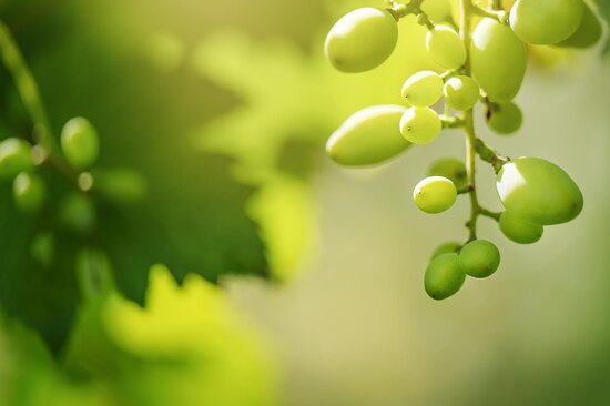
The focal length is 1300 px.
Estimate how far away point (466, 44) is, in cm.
31.3
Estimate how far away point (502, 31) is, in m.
0.300
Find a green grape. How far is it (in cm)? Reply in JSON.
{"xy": [538, 191], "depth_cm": 28.8}
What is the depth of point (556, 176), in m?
0.289
